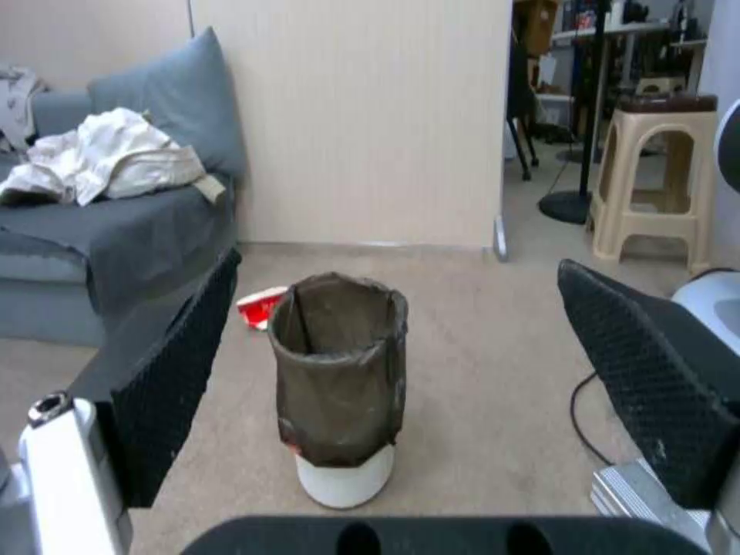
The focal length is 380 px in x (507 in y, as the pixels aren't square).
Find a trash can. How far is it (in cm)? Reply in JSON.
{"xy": [338, 387], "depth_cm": 58.3}
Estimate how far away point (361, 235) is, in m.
1.72
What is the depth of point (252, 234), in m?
1.80
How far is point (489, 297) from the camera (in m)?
1.29
